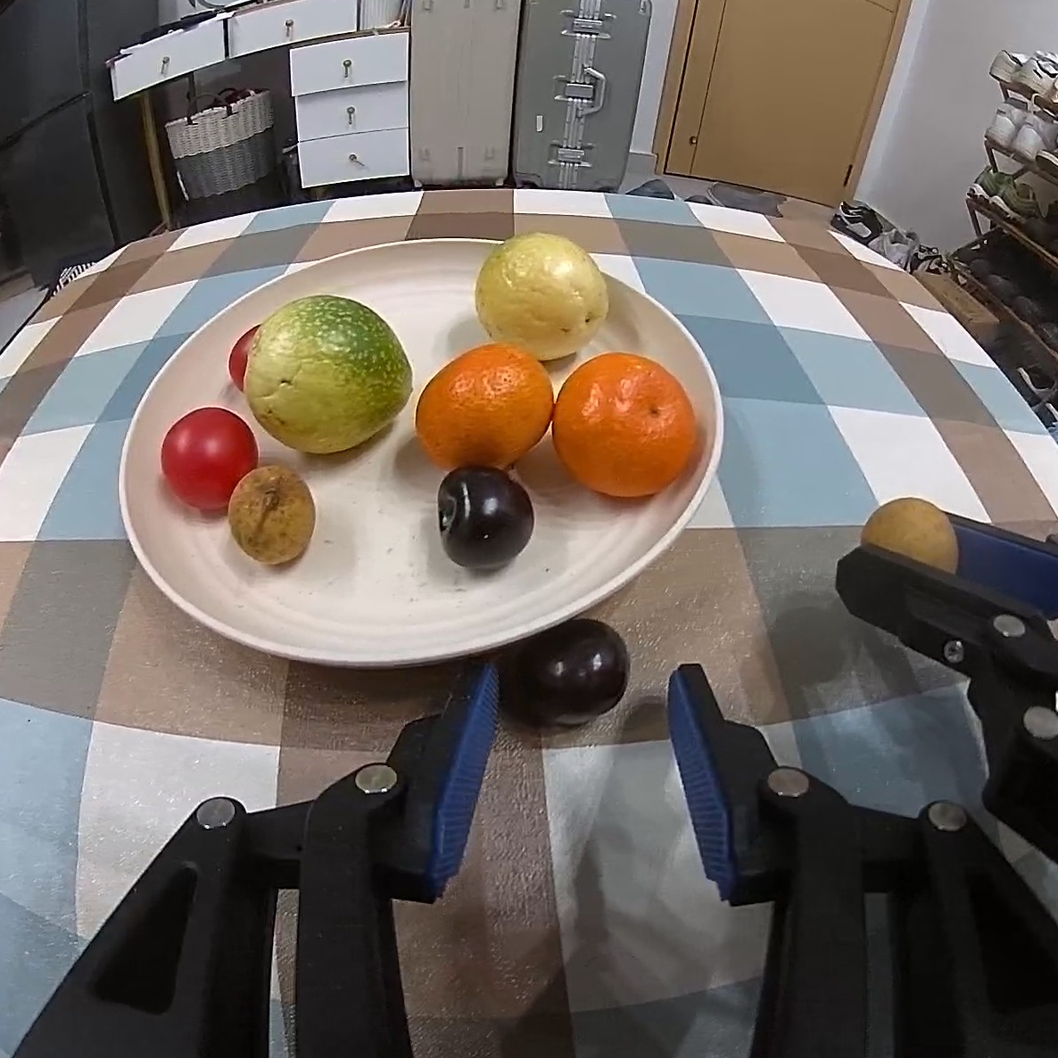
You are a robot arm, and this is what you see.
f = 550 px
[INFO] depth reading for the woven basket at (223, 150): 1.18 m
[INFO] the dark plum at (486, 512) width estimate: 0.03 m
[INFO] distance from the dark plum at (486, 512) to the woven basket at (223, 150): 2.01 m
